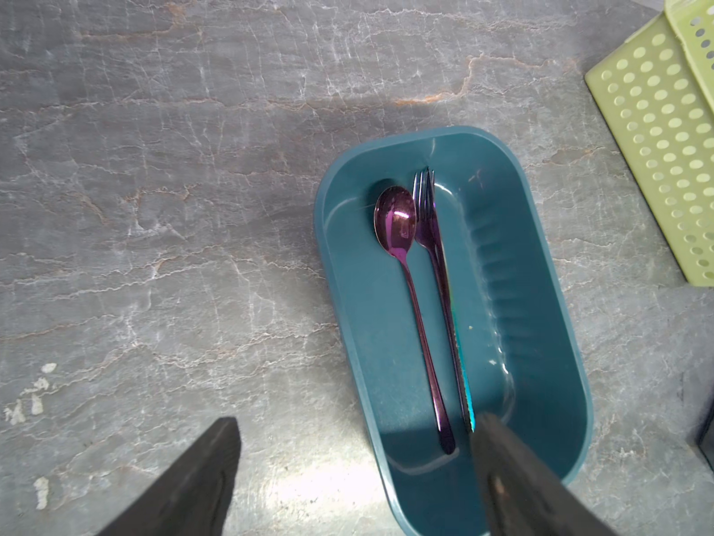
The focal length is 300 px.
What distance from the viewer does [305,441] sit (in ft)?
0.745

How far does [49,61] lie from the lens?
203 mm

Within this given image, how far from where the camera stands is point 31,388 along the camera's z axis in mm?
184

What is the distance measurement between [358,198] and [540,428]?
9.01 inches

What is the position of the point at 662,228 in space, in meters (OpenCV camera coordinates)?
(0.357, -0.044, 0.360)

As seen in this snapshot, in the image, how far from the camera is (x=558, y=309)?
9.00 inches

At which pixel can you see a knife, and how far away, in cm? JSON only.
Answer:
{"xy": [461, 362], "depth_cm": 25.3}

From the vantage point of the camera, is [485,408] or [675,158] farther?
[675,158]

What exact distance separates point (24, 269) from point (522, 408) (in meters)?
0.382

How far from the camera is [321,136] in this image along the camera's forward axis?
0.834 ft

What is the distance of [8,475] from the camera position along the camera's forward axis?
6.97 inches

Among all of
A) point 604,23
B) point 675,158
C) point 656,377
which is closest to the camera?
point 675,158

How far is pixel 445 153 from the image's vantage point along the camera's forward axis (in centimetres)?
23.8

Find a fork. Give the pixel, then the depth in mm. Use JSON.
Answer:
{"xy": [425, 209], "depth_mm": 257}

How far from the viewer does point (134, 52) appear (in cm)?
21.9

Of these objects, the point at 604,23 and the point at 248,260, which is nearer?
the point at 248,260

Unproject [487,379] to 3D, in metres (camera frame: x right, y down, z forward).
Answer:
(0.115, 0.093, 0.272)

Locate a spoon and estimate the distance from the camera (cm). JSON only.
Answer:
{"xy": [396, 222], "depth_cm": 24.1}

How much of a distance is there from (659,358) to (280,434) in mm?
411

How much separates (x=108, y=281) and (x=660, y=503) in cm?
54.3
